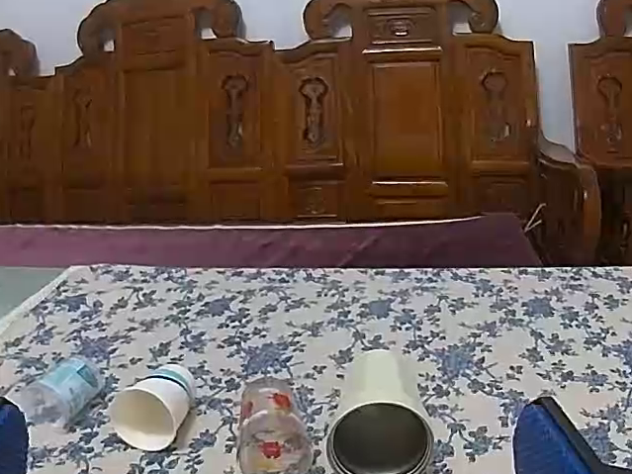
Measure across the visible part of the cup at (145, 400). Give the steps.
True span ≈ 6.2 cm
Edges: (125, 390), (182, 420)
Apparent span = √((182 − 125)² + (420 − 390)²) = 64 px
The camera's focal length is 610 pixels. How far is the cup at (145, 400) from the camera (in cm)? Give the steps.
Depth = focal length × true span / apparent span = 610 × 6.2 / 64 = 59.1 cm
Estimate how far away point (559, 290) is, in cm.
82.8
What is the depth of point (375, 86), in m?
1.566
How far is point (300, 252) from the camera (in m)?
1.379
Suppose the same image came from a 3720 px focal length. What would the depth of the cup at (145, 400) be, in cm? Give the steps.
Depth = focal length × true span / apparent span = 3720 × 6.2 / 64 = 360.4 cm
